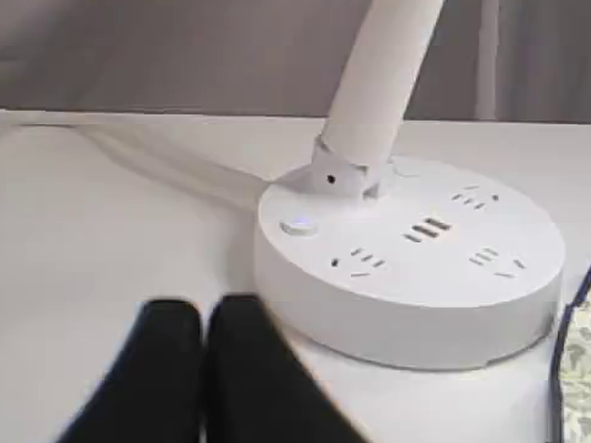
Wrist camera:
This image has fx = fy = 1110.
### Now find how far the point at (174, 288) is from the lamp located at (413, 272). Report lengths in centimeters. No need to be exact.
11

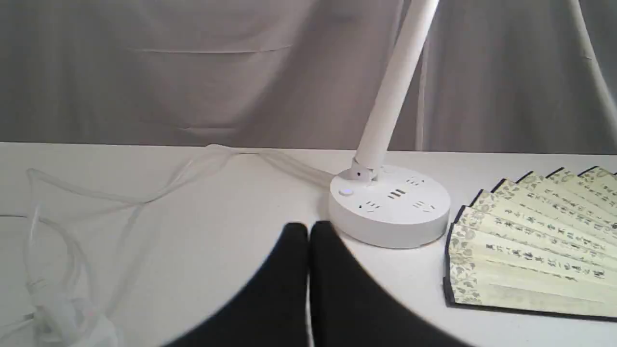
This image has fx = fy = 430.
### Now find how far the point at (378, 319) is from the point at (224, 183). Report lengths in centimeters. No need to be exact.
53

